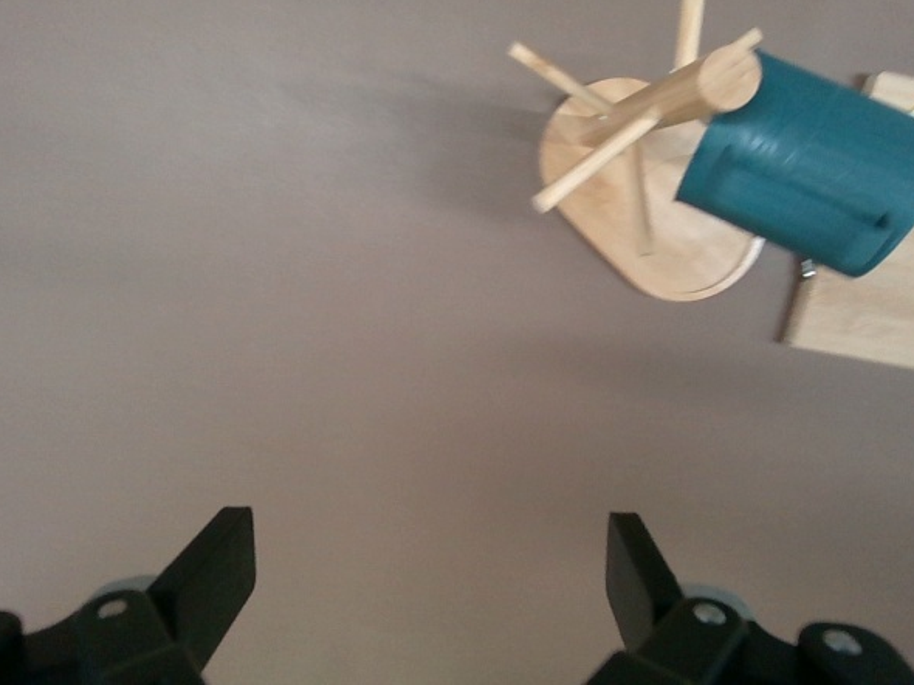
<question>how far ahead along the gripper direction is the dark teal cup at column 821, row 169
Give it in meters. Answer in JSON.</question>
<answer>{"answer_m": 0.109}</answer>
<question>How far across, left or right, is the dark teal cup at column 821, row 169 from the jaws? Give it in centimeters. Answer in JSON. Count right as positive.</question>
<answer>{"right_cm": 16.5}</answer>
